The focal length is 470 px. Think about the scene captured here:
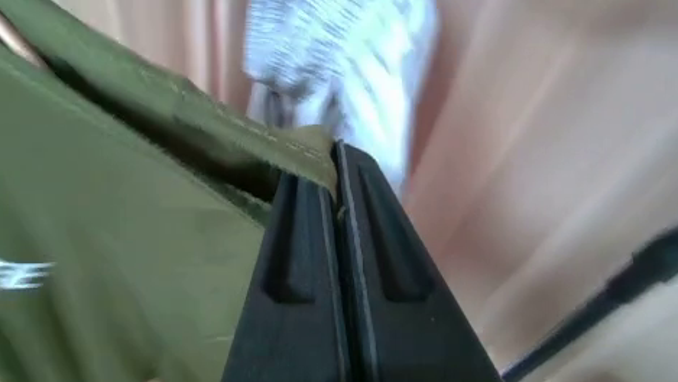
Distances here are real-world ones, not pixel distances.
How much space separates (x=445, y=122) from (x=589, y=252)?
0.325m

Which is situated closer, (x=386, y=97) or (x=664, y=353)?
(x=386, y=97)

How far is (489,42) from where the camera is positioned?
637 mm

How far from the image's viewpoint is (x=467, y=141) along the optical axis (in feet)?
2.498

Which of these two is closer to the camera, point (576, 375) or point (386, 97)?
point (386, 97)

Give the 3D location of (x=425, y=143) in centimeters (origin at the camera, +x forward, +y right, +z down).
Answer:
(78.9, 14.0, -7.6)

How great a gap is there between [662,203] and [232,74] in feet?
2.306

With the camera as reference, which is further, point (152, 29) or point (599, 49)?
point (152, 29)

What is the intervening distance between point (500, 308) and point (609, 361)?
216 millimetres

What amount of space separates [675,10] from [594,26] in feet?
0.249

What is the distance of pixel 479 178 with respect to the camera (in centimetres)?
80.9

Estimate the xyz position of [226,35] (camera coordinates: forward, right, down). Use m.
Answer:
(0.791, -0.193, -0.266)

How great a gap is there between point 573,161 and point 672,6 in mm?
235

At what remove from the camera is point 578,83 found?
2.099 ft

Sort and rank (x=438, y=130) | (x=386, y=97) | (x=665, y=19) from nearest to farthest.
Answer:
(x=386, y=97)
(x=665, y=19)
(x=438, y=130)

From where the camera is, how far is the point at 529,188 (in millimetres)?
779

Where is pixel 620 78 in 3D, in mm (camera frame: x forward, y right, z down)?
(613, 347, -139)

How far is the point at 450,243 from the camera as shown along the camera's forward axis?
0.942 m

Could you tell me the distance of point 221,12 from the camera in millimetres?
760

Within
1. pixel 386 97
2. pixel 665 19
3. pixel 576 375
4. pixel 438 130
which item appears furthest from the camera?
pixel 576 375

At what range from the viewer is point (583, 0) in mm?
574

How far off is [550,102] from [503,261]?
345 mm

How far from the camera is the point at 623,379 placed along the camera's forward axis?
996 millimetres
